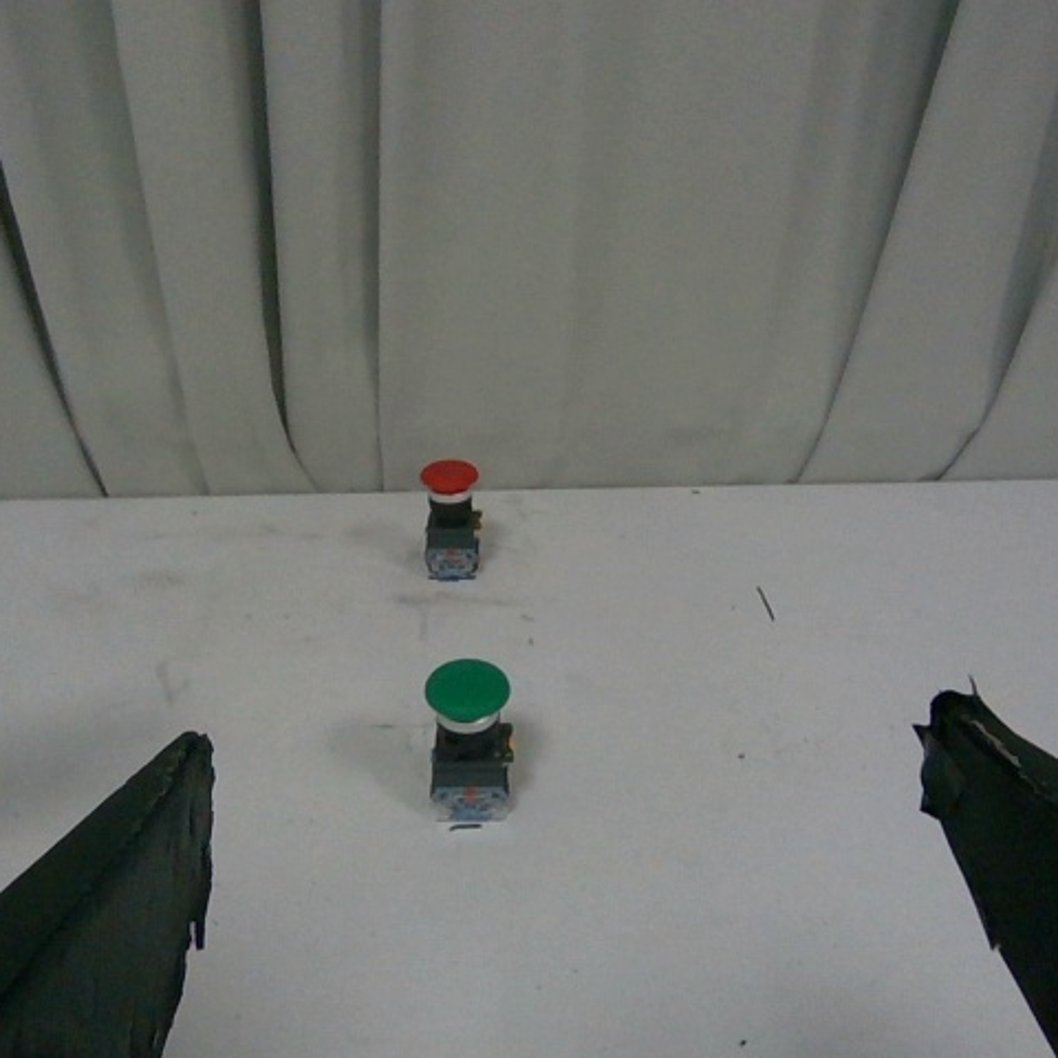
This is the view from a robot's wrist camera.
If the only one of the green-capped button near (466, 688) and the red-capped button near (450, 474) left unmoved is the one nearest the lens, is the green-capped button near (466, 688) left unmoved?
Yes.
If the two objects were actually the same size, which would look bigger in the image, the red-capped button near (450, 474) or the green-capped button near (466, 688)?
The green-capped button.
